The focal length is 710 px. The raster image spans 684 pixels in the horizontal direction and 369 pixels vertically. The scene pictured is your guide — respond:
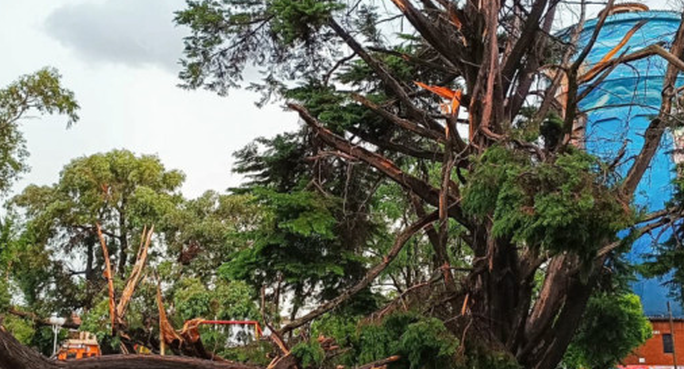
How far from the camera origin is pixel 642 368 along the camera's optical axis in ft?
125

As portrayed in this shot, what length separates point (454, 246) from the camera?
20597 millimetres

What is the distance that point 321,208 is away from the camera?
1182cm

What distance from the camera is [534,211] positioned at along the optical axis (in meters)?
7.27

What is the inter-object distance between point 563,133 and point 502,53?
3176 millimetres

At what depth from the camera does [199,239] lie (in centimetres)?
2649

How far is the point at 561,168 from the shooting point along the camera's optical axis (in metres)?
7.65

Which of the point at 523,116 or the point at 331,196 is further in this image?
the point at 523,116

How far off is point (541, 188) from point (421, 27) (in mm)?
5095

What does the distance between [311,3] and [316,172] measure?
3.66 meters

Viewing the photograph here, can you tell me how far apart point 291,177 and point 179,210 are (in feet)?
50.9

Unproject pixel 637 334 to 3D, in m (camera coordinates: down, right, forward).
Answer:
(3.70, 7.27, 18.08)

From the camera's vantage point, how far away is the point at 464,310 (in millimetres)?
11004

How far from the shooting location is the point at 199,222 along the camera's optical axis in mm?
27122

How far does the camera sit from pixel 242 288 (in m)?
20.7

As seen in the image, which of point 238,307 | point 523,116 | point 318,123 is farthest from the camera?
point 238,307

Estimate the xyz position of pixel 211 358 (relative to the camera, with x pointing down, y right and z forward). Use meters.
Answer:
(1.79, -1.34, 7.26)

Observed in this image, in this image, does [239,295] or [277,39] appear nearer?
[277,39]

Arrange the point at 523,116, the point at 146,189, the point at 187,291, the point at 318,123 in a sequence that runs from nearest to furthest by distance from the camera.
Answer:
the point at 318,123
the point at 523,116
the point at 187,291
the point at 146,189

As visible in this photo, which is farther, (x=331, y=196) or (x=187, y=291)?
(x=187, y=291)

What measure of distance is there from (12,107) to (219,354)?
1676cm

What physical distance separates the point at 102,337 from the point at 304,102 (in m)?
5.72

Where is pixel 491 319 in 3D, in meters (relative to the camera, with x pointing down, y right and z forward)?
(2.31, 2.55, 12.38)
